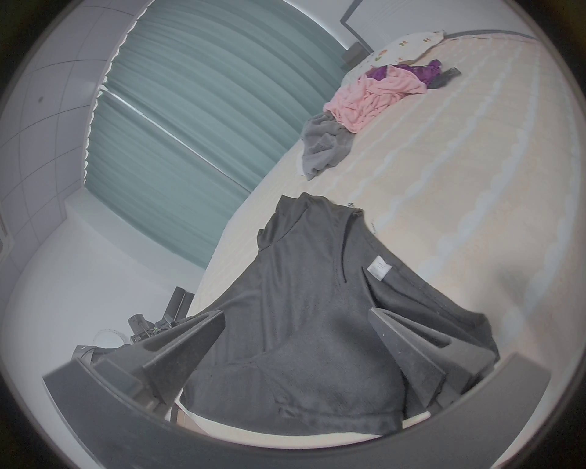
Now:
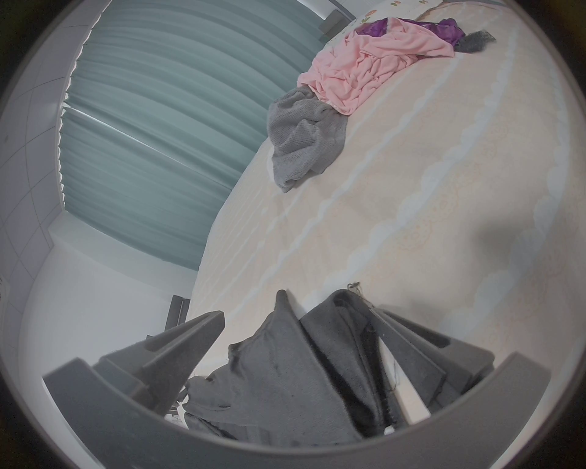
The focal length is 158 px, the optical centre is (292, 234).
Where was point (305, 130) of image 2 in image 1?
[327, 139]
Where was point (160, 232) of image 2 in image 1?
[174, 225]
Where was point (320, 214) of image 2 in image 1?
[333, 184]
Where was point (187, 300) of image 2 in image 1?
[189, 294]
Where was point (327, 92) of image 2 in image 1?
[342, 117]
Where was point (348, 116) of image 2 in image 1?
[355, 134]
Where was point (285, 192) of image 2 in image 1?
[309, 180]
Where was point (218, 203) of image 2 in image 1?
[234, 204]
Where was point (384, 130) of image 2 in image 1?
[373, 140]
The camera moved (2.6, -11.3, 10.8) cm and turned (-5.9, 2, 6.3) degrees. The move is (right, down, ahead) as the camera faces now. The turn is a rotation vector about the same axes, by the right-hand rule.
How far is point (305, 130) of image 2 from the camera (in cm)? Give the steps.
In image 1: (327, 139)
Lens distortion: too large to triangulate
Depth ≈ 21.2 cm
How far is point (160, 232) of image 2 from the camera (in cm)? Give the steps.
In image 1: (174, 225)
Lens distortion: too large to triangulate
Depth ≈ 175.5 cm
